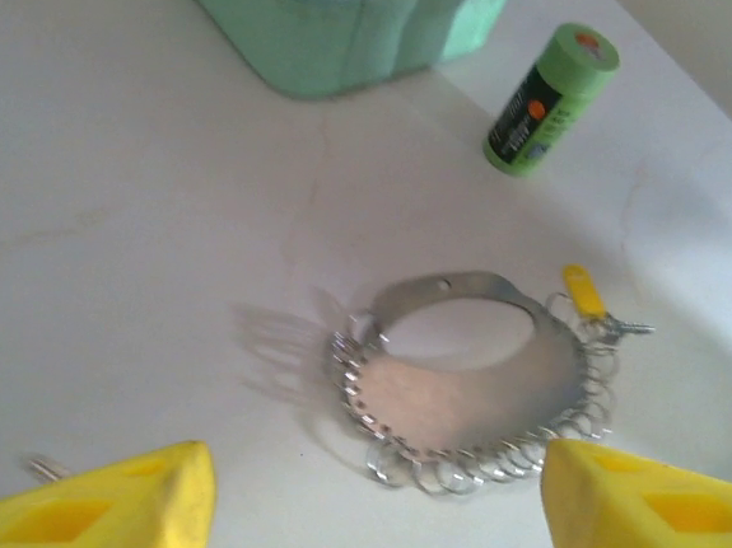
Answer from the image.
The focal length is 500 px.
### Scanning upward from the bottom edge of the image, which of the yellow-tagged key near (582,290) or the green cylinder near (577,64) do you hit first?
the yellow-tagged key

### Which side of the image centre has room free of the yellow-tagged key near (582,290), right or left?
left

